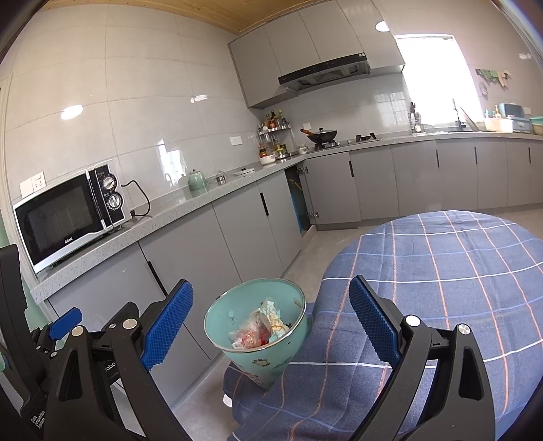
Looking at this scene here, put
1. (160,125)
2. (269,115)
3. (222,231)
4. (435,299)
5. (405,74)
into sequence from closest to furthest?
(435,299)
(222,231)
(160,125)
(405,74)
(269,115)

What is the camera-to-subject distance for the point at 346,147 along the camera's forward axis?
64.37 inches

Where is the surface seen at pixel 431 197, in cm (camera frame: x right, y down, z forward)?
(143.4, -22.1, 142.1)

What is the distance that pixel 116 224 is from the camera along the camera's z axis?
64.0 cm

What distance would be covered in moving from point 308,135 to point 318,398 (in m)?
2.047

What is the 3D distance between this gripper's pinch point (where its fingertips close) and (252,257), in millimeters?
1040

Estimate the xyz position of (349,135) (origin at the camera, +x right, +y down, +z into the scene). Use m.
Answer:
(0.903, -0.963, 2.057)

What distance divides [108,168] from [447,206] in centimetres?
233.8

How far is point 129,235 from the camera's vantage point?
1.853 ft

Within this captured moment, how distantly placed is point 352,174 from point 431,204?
801 millimetres

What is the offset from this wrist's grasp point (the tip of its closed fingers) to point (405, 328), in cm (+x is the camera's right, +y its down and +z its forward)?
(5.3, 0.5, -6.7)

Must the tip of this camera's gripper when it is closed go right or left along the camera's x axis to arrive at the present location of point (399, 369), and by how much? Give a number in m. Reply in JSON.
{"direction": "right", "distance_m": 0.040}

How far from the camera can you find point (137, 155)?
111.1cm

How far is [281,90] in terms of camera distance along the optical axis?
1.884 meters

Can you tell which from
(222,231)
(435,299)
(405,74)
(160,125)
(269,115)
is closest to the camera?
(435,299)

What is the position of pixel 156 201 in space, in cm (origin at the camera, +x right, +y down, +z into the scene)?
(-73.3, -14.1, 123.3)

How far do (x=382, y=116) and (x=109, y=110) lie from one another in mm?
2445

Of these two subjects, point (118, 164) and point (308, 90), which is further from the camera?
point (308, 90)

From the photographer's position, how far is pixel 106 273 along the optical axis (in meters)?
0.501

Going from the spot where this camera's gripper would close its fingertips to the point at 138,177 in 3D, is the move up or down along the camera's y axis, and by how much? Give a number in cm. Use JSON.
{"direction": "up", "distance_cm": 32.4}

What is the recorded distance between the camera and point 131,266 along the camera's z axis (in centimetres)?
58.3

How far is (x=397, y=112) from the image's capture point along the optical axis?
66.75 inches

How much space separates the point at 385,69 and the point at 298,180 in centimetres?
149.4

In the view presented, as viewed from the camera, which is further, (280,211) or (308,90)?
(308,90)

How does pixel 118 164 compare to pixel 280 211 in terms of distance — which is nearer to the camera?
pixel 118 164

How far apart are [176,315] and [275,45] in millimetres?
2525

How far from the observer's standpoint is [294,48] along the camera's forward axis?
1.607 meters
